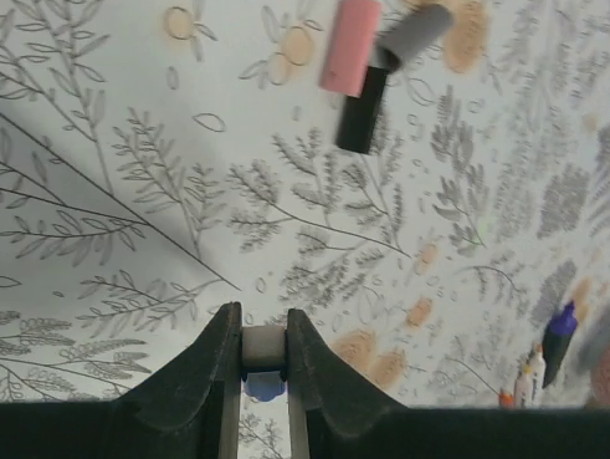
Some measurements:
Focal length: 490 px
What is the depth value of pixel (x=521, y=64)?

24.6 cm.

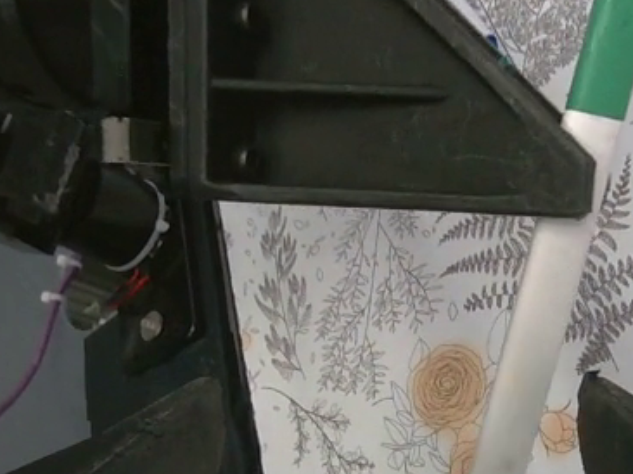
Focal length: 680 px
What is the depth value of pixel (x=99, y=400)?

46.4 cm.

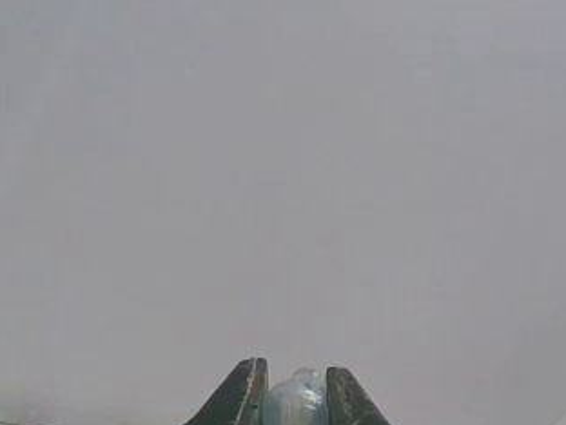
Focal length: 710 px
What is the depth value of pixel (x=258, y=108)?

54.1 cm.

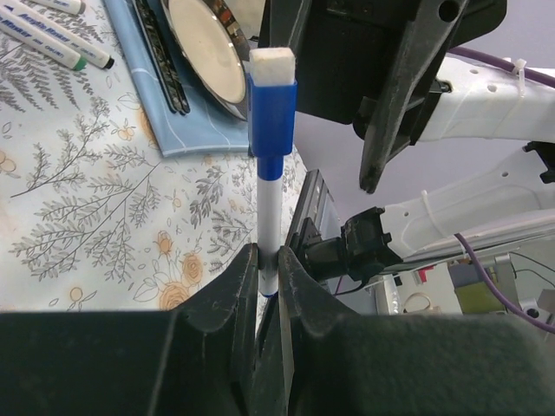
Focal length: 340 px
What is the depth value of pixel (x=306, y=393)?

6.1 cm.

